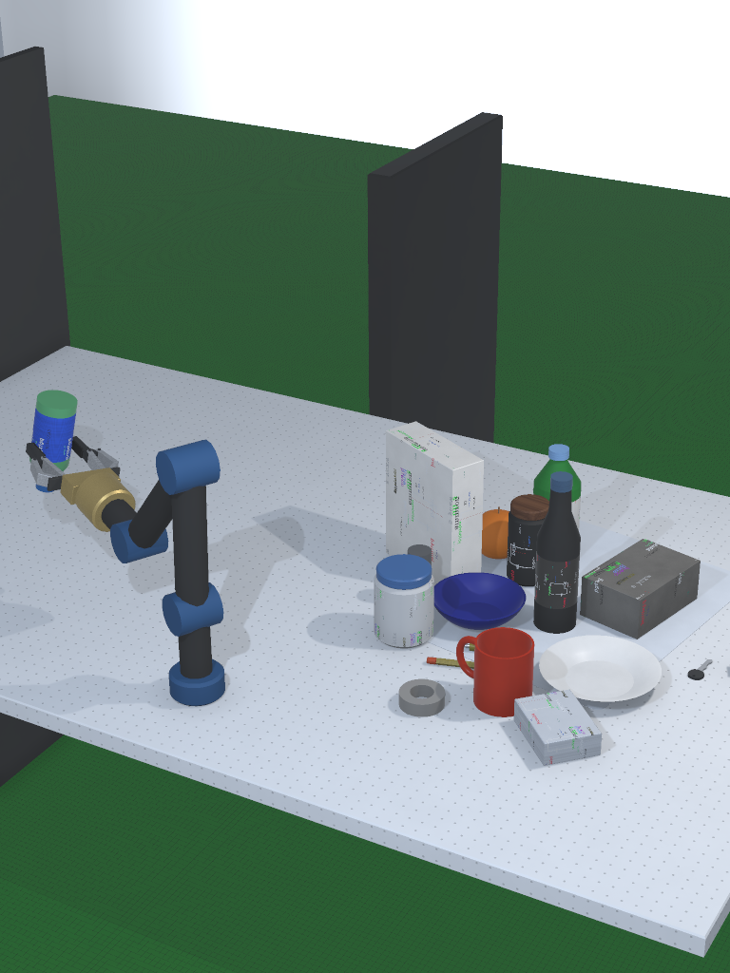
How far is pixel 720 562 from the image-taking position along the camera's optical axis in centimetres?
266.2

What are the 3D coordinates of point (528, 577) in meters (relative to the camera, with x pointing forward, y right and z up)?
(2.586, 0.237, -0.132)

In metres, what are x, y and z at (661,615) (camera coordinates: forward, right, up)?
(2.498, 0.416, -0.181)

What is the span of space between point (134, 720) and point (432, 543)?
529mm

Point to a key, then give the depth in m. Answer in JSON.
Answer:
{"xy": [699, 671], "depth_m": 2.392}

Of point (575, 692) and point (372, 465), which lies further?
point (372, 465)

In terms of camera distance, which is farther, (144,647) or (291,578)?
(291,578)

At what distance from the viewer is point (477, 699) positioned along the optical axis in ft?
7.605

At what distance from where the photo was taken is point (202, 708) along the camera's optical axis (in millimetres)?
2329

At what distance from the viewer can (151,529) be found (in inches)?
92.23

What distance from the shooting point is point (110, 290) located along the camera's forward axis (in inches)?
237.41

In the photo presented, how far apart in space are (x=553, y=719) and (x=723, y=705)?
247 mm

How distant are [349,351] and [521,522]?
3040 mm

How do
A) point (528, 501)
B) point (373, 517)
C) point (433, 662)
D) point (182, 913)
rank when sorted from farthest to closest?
1. point (182, 913)
2. point (373, 517)
3. point (528, 501)
4. point (433, 662)

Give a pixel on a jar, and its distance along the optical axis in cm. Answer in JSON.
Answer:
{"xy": [524, 537], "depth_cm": 255.8}

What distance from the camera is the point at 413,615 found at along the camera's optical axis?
2.425m

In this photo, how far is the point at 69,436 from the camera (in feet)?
8.479

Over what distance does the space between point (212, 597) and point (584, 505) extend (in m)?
0.772

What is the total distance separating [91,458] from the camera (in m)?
2.579
